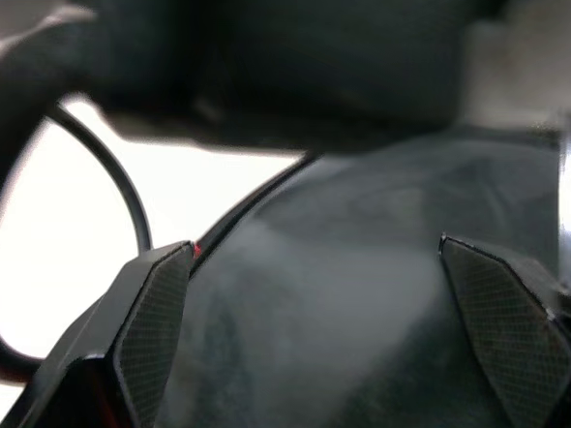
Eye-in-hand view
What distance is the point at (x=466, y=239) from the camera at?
About 97 millimeters.
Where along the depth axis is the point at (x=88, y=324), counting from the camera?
About 64 millimeters.
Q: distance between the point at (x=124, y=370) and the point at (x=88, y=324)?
About 10 millimeters.
